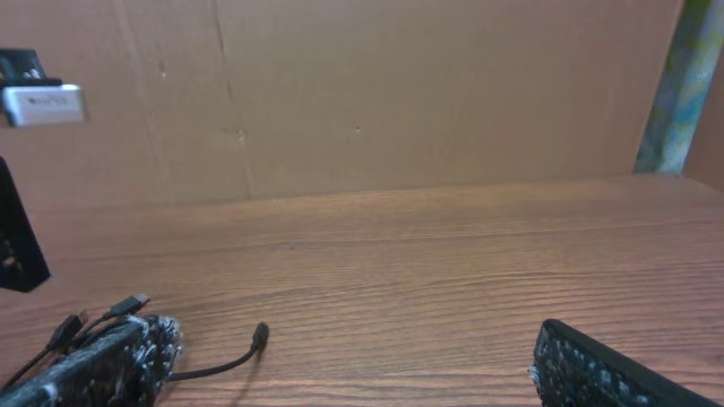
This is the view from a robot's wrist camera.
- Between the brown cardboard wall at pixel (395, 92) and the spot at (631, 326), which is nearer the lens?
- The spot at (631, 326).
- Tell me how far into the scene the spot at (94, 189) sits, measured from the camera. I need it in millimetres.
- Around 638 millimetres.
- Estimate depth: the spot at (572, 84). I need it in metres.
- Around 0.569 metres.
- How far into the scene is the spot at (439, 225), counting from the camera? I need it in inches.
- Around 20.2 inches.
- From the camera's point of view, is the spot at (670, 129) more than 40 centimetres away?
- Yes.
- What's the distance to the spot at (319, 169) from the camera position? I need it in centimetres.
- Around 62.5 centimetres.
